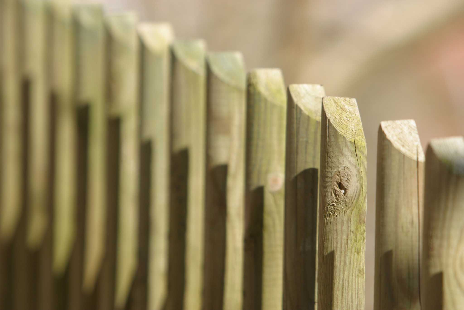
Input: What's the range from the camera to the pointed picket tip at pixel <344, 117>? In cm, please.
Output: The depth is 64.6 cm.
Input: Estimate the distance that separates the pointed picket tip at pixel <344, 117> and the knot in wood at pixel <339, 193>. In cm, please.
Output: Just about 7.0 cm.
